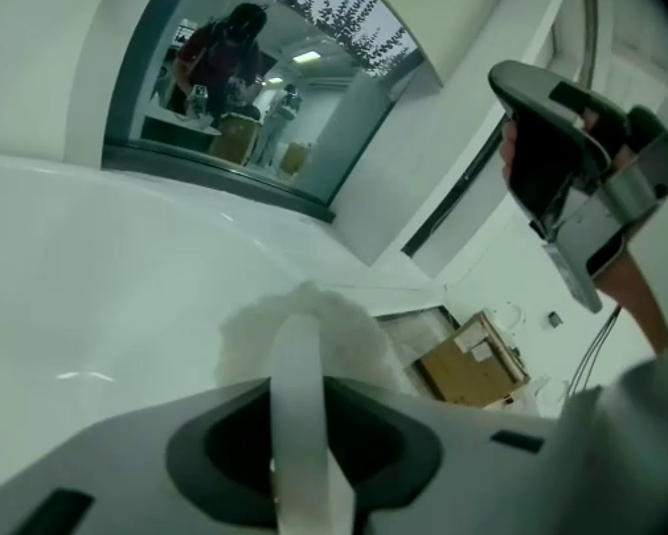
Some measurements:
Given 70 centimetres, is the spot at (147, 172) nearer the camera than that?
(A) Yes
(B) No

(A)

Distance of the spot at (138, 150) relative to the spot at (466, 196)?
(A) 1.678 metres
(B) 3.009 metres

(A)

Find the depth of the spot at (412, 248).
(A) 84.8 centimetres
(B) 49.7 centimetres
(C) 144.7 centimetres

(C)

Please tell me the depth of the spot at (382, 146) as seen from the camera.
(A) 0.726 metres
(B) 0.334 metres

(A)

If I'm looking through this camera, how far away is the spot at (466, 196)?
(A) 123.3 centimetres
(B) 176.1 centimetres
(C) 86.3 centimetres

(A)

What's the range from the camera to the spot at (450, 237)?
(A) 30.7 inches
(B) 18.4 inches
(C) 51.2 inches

(C)

